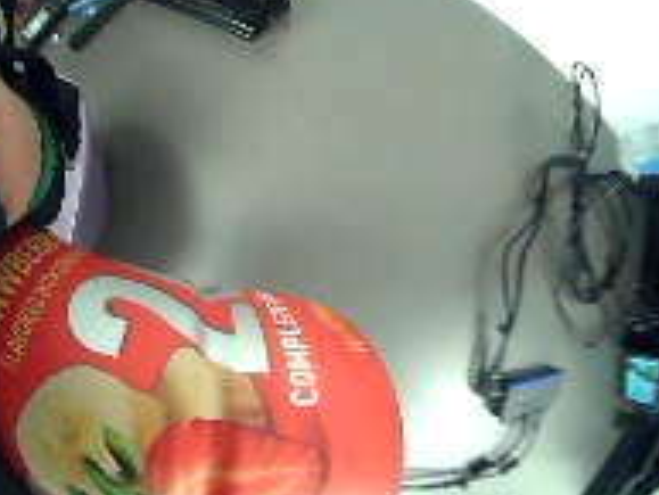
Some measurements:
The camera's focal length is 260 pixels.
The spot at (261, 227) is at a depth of 7.4 in.
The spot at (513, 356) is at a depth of 8.5 in.
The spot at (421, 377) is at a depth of 7.9 in.
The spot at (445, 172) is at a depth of 8.1 in.
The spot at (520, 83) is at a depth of 8.7 in.
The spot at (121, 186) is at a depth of 6.8 in.
